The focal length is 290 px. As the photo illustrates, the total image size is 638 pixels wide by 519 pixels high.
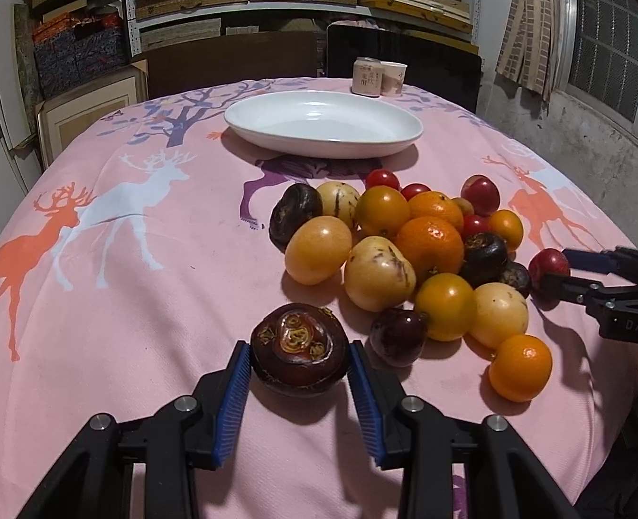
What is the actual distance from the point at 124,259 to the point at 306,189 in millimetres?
137

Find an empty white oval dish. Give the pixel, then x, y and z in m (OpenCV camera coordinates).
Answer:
[326,126], at (0.013, -0.186, 0.378)

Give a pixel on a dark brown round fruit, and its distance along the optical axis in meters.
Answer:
[300, 344], 0.108 meters

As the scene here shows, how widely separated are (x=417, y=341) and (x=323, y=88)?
637 mm

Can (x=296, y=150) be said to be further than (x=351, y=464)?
Yes

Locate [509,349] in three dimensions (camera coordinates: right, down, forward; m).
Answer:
(0.098, 0.044, 0.121)

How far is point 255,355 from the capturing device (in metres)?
0.11

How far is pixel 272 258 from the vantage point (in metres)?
0.20

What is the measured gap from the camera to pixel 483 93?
57.42 inches

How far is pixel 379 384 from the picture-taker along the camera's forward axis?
84mm

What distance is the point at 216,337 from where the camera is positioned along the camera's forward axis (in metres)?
0.14

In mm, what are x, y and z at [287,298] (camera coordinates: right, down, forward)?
(-19, 23, 171)

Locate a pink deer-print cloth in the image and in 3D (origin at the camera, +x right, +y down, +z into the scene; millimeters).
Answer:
[113,297], at (-133, 23, 154)

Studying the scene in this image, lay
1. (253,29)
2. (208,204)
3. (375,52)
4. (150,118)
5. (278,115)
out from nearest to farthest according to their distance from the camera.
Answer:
(208,204) → (278,115) → (150,118) → (253,29) → (375,52)

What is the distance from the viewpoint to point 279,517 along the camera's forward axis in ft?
0.26

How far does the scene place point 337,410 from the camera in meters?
0.12

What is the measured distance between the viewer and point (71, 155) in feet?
1.06

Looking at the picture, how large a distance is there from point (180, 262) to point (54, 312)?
0.10m

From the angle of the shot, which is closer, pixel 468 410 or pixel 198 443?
pixel 198 443

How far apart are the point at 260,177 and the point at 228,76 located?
1.25 metres
